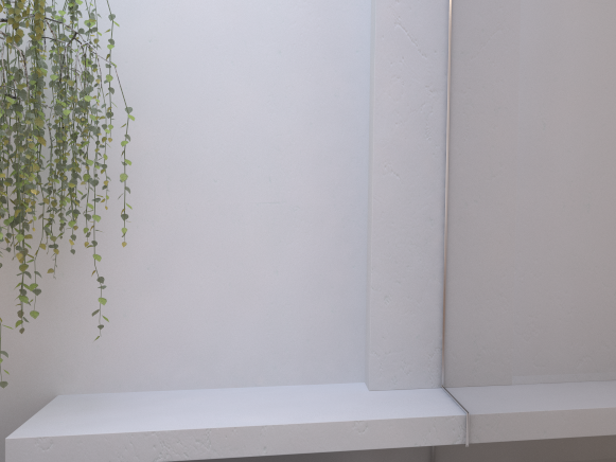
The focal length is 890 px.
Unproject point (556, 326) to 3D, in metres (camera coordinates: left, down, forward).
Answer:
(-0.59, 0.23, 2.05)

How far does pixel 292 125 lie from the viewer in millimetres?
3690

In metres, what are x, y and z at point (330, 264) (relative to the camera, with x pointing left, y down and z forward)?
(-0.10, 0.14, 3.70)

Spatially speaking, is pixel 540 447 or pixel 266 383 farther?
pixel 266 383

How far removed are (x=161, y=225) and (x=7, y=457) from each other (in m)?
1.05

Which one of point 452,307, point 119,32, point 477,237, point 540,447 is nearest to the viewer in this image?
point 540,447

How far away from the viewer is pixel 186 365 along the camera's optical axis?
3.69 m

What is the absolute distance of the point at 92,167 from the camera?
12.0ft

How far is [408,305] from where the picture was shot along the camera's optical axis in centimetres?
353

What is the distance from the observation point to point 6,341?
3.67 meters

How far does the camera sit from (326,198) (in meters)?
3.70

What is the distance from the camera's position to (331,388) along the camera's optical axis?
362 cm

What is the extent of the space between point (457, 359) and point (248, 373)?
2.97 ft

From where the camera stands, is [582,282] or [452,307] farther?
[452,307]

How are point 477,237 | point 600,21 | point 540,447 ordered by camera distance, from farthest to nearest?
point 477,237
point 540,447
point 600,21

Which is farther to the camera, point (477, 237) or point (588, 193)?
point (477, 237)

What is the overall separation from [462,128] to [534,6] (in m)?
0.95

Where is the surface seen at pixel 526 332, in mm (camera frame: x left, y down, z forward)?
(-580, 270, 2308)

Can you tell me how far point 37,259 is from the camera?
3.67 meters

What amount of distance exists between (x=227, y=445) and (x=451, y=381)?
86 centimetres

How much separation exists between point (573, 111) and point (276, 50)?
75.8 inches

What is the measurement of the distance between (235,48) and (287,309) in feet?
3.48

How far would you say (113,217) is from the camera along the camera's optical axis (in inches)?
145
